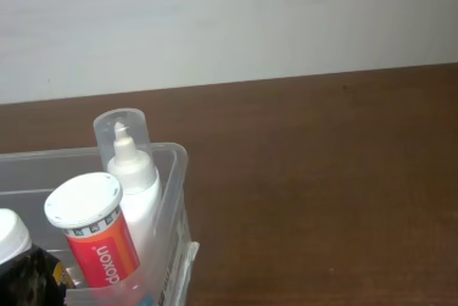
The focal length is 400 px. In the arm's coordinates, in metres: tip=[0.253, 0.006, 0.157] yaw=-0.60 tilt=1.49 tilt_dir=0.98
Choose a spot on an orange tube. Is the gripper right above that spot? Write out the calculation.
Orange tube: pixel (96, 237)
Where the gripper would land: below the picture
Gap right in the picture: about -0.072 m
Gap up in the picture: about 0.068 m
Picture right, in the arm's axes = (cos(yaw), sin(yaw)) = (cos(-0.60), sin(-0.60)) = (0.825, -0.565)
Picture up, in the arm's axes = (-sin(yaw), cos(yaw)) = (0.565, 0.825)
Move = gap right * picture right + gap up * picture up = -0.072 * (0.825, -0.565) + 0.068 * (0.565, 0.825) = (-0.021, 0.097) m
Target = tip + move = (0.253, 0.006) + (-0.021, 0.097) = (0.232, 0.103) m
Distance to move = sqrt((-0.021)^2 + 0.097^2) = 0.099 m
Lined up (within 0.02 m)? 0.099 >= 0.02, so no
